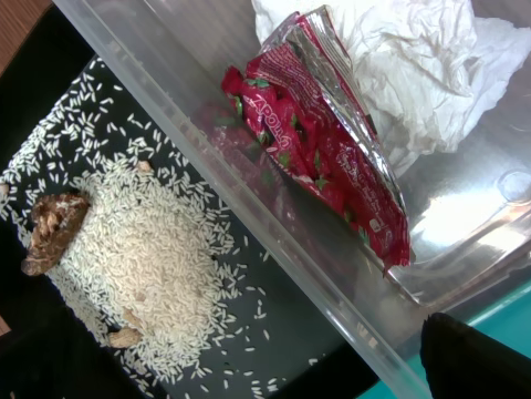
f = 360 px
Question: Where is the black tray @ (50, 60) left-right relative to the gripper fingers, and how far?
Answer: left by 129 millimeters

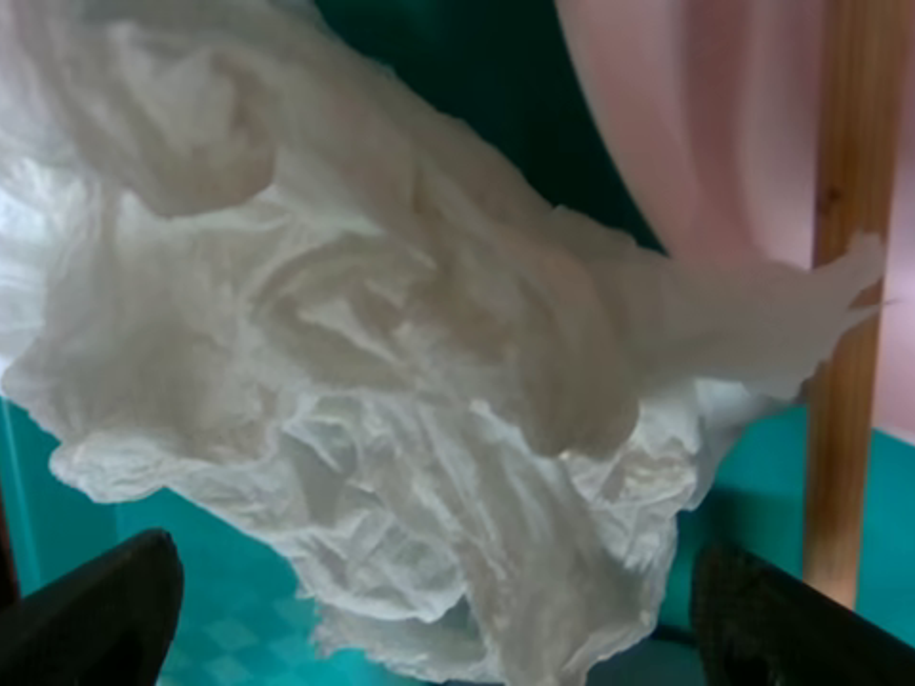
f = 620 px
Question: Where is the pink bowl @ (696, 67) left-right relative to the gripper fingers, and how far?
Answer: right by 31 millimeters

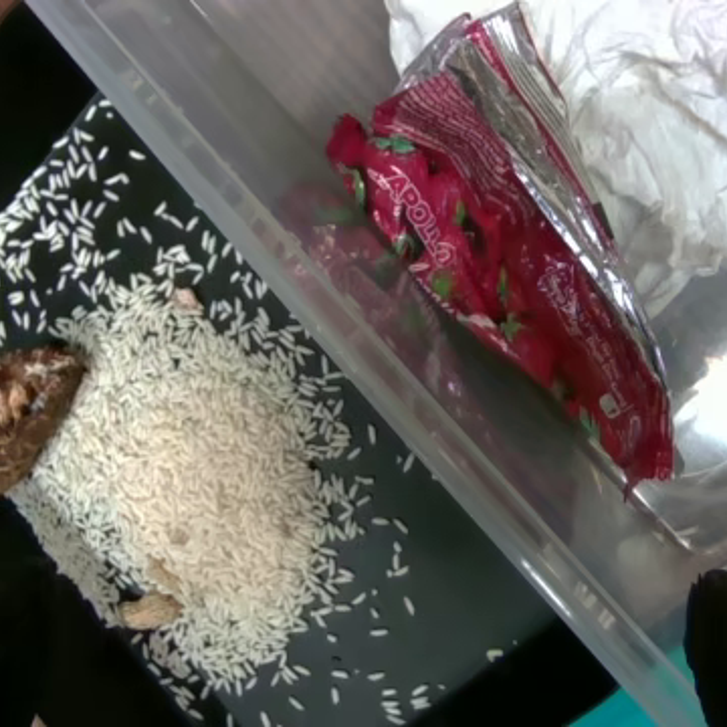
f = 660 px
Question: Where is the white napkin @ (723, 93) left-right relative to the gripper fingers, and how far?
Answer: right by 85 millimeters

